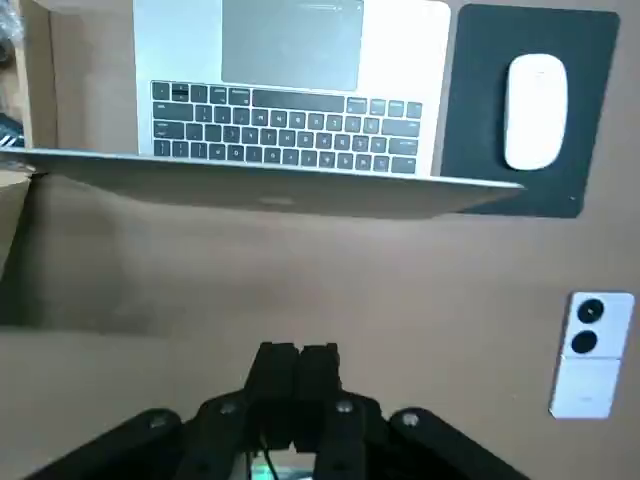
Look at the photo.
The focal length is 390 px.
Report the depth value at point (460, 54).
38.9 cm

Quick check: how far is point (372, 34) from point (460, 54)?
9.2 cm

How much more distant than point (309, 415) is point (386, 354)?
35.2 cm

